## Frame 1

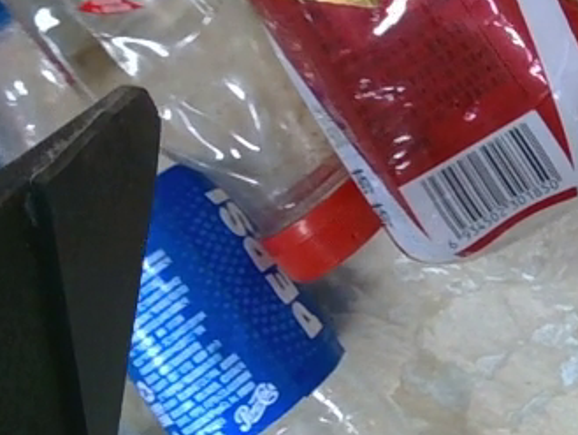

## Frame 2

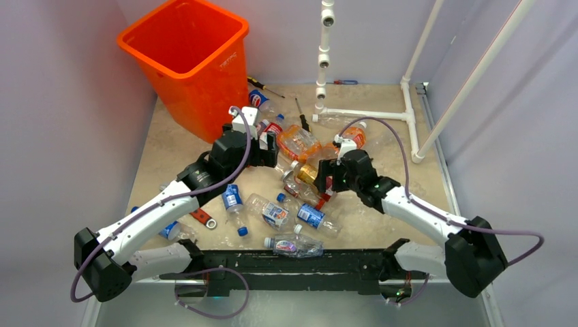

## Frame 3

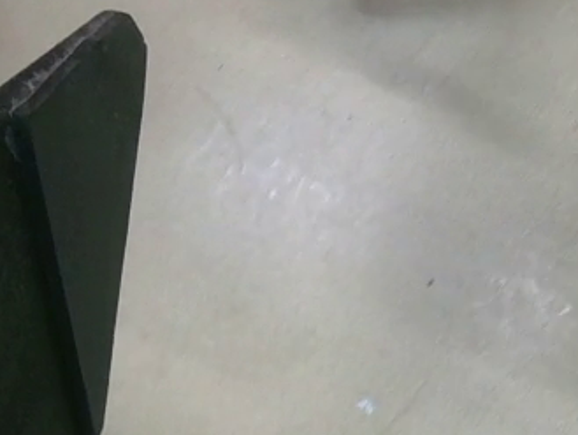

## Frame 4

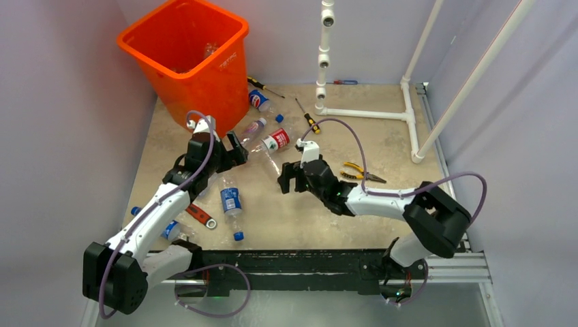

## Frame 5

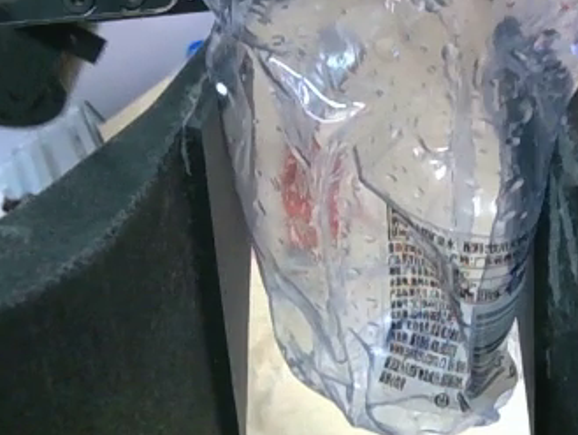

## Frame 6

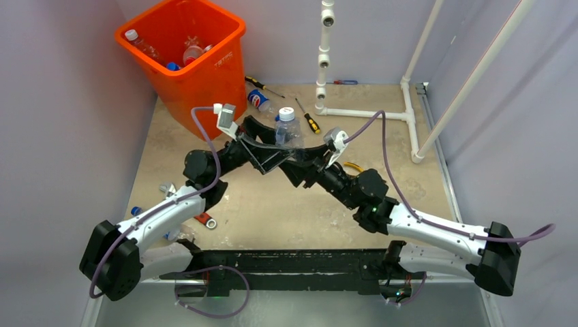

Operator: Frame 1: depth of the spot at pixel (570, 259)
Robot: About 21.7 centimetres.
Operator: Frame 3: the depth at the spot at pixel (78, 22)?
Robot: About 27.1 centimetres.
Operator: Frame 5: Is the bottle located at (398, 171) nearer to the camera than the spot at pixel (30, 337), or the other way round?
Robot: The spot at pixel (30, 337).
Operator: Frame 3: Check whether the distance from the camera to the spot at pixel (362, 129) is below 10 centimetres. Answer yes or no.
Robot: No.
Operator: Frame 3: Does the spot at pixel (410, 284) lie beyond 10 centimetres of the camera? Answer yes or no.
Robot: Yes.
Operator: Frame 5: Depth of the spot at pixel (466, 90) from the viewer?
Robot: About 9.4 centimetres.
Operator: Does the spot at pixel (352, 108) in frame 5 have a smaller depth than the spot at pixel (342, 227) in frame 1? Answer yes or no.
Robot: Yes.
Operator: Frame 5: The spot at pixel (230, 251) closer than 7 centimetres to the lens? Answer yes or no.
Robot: No.
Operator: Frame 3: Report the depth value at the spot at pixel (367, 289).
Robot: About 23.6 centimetres.
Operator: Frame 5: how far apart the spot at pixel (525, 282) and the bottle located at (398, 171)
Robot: About 2.4 centimetres.
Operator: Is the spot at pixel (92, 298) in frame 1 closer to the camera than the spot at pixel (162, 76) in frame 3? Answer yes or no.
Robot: Yes.
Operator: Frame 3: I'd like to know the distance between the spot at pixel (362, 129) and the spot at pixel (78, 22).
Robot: About 11.1 centimetres.
